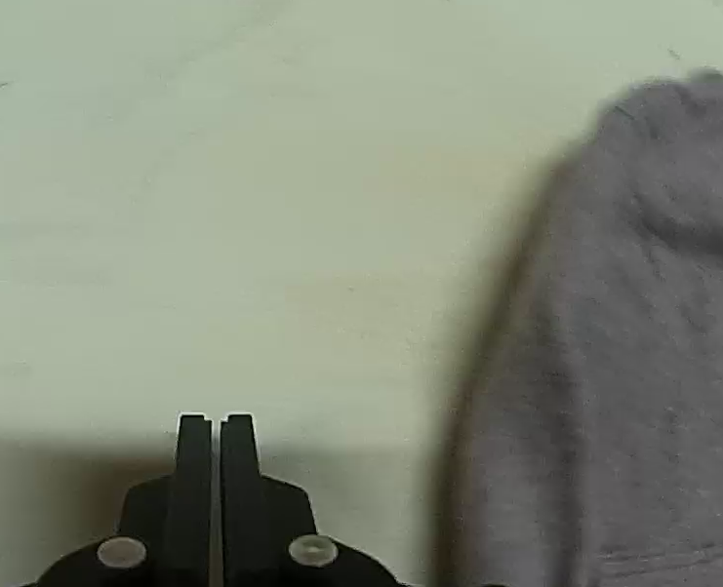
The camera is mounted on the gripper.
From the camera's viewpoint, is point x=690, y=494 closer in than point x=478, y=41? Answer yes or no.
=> Yes
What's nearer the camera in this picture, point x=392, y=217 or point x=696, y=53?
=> Point x=392, y=217
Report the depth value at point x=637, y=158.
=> 156 mm
